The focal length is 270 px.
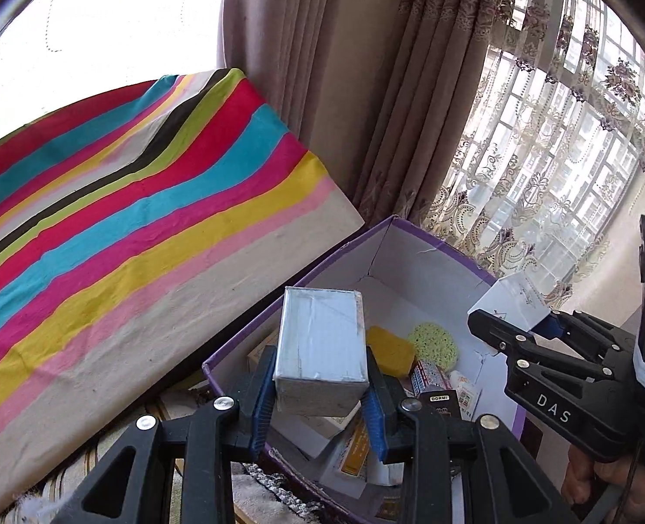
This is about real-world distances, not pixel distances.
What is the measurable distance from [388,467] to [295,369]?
0.162m

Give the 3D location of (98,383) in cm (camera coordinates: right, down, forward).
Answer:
(-15.9, 8.3, 12.6)

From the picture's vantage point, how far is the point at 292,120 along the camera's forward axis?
0.573 meters

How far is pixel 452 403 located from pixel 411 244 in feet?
0.690

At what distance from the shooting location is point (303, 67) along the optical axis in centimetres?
48.2

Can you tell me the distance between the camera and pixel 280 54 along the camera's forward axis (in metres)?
0.356

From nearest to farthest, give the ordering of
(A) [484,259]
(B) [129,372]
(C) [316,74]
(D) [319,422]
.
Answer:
(B) [129,372] → (D) [319,422] → (C) [316,74] → (A) [484,259]

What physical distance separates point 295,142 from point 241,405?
35.3cm

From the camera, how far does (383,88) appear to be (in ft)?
2.524

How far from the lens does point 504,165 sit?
0.725 m

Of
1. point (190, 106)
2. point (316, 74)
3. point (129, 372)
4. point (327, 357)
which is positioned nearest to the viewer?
point (327, 357)

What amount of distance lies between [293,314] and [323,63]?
666mm

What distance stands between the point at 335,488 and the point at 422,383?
13.9 cm

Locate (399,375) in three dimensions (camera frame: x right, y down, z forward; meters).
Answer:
(0.087, 0.125, 0.271)

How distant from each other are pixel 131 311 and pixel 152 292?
1.00 inches

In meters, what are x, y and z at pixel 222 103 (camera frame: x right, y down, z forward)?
(-0.157, -0.256, 0.354)

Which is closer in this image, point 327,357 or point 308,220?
point 327,357

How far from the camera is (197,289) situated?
20.8 centimetres

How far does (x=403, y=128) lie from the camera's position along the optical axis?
2.548ft

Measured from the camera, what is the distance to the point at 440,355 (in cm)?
31.1

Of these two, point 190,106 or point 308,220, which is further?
point 190,106

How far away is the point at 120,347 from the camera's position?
0.498 ft

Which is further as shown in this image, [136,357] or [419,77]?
[419,77]
